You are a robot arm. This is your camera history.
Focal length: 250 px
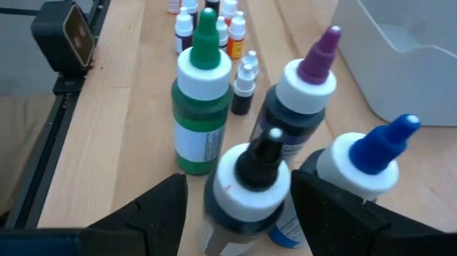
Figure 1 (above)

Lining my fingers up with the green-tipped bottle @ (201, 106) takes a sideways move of 0.7 inches to the left.
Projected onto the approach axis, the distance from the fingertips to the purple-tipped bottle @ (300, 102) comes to 0.9 inches.
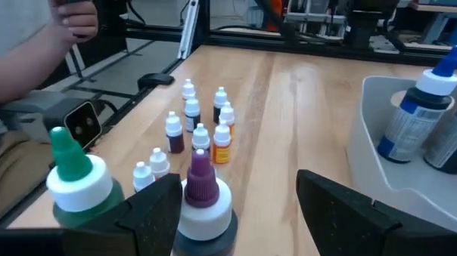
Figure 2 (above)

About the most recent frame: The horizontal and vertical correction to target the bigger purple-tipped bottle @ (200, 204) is 0.7 inches to the left and 0.4 inches down.
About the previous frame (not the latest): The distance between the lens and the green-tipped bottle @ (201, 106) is 5.0 inches.
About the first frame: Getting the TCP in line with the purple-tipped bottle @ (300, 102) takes 1.2 inches to the right and 1.2 inches up.
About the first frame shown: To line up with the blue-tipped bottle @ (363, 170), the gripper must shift right.
